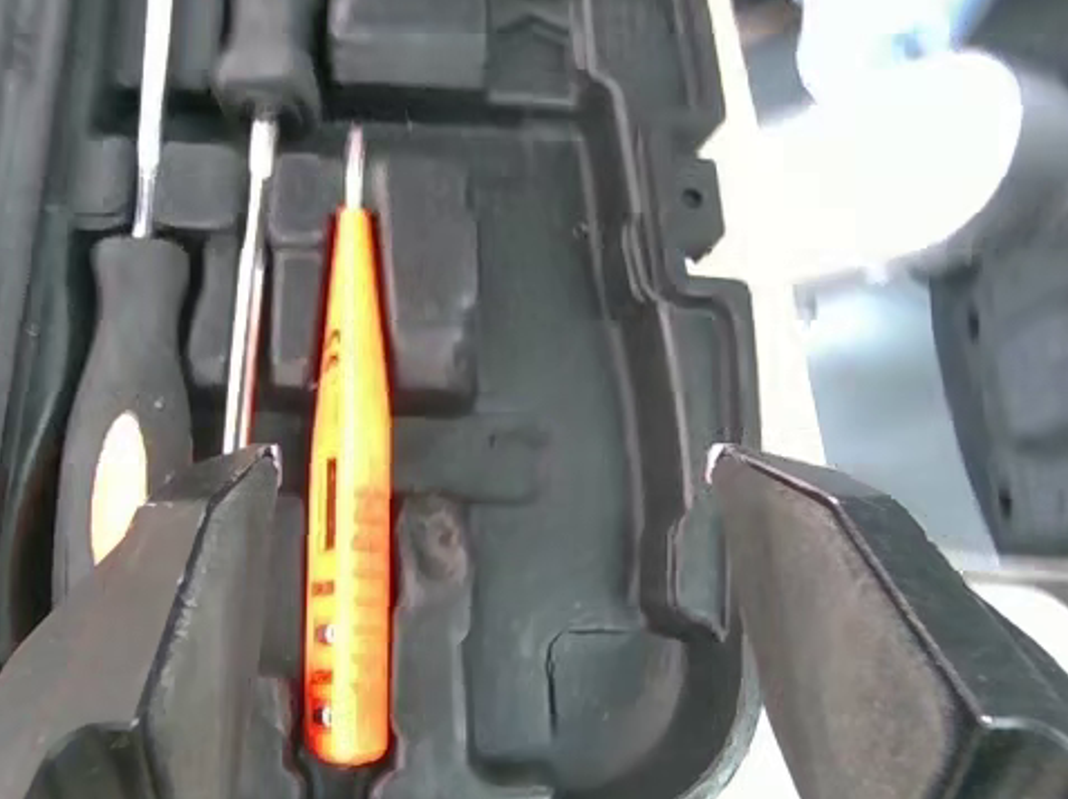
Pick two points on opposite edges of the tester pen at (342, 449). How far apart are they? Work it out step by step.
True span ≈ 1.5 cm
Endpoints: (313, 449), (393, 450)
Apparent span = √((393 − 313)² + (450 − 449)²) = 80 px
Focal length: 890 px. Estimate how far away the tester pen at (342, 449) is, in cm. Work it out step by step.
Depth = focal length × true span / apparent span = 890 × 1.5 / 80 = 16.7 cm
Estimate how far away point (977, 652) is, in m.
0.066
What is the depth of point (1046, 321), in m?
0.323
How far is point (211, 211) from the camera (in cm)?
17.7
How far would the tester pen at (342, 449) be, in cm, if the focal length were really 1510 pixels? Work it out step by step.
Depth = focal length × true span / apparent span = 1510 × 1.5 / 80 = 28.3 cm
